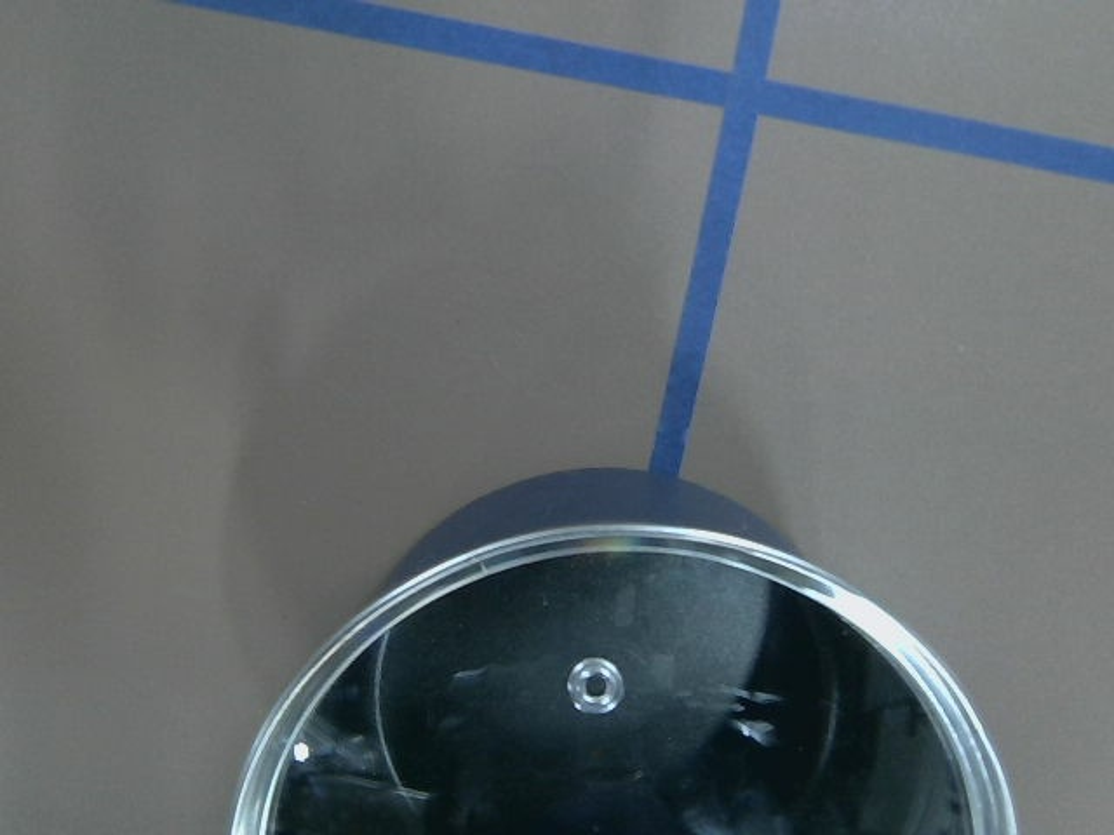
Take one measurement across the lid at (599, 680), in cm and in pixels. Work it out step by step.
Actual size ≈ 13.8 cm
Opposite edges: (300, 680), (947, 680)
Size in pixels = 947 - 300 = 647 px
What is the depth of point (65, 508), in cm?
25.6
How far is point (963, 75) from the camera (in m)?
0.234
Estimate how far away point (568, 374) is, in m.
0.248
